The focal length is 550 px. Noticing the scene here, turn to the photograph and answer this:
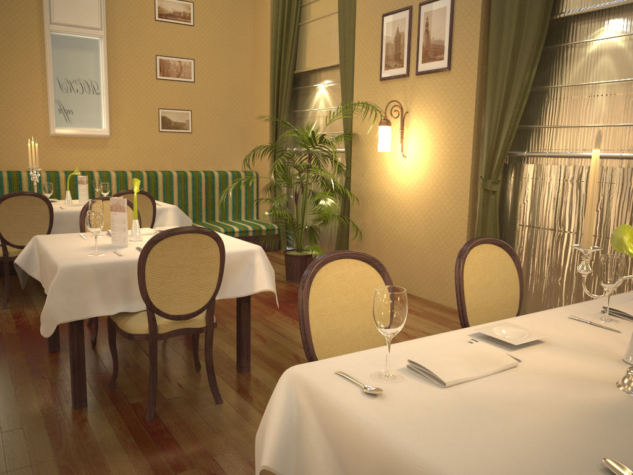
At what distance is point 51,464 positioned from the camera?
7.52 ft

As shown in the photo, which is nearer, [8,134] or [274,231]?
[8,134]

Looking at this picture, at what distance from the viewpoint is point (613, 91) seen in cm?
370

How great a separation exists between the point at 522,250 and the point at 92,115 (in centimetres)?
516

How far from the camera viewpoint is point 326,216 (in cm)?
530

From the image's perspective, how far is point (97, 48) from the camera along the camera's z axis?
21.5 feet

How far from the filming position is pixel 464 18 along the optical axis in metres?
4.44

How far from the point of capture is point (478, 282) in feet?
7.76

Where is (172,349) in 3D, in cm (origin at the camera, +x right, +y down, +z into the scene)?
(-95, 74, 362)

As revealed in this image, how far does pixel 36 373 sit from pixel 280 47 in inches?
200

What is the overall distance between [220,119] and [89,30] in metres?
1.89

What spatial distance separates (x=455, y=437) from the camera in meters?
1.09

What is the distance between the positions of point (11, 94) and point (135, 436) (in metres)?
5.06

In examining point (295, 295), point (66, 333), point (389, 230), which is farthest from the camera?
point (389, 230)

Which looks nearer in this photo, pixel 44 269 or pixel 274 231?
pixel 44 269

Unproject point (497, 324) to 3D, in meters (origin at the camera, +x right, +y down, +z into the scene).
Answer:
(0.58, 0.28, 1.76)

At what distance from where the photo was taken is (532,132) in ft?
13.9

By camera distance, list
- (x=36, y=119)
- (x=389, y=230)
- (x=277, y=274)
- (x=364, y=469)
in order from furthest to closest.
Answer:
(x=36, y=119) > (x=277, y=274) > (x=389, y=230) > (x=364, y=469)

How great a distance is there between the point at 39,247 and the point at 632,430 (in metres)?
3.05

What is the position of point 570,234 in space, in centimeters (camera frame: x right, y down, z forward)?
(185, -2, 398)

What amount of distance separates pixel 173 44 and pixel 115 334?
5036 mm

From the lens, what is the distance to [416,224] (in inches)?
199
